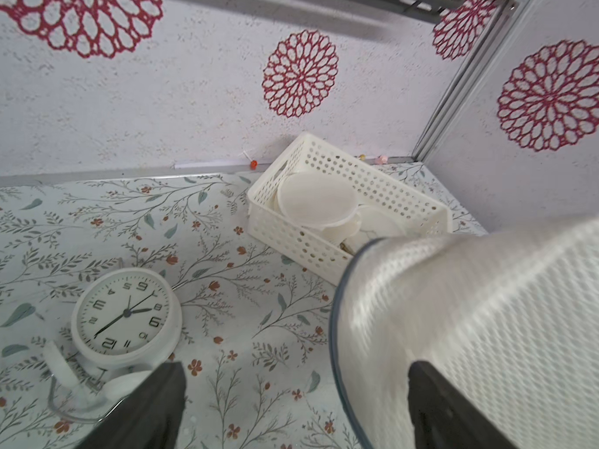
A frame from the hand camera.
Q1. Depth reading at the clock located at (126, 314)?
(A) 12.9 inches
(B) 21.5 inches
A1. (A) 12.9 inches

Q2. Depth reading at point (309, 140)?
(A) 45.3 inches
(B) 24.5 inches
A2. (B) 24.5 inches

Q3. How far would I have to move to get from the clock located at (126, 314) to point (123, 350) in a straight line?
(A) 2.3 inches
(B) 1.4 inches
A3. (B) 1.4 inches

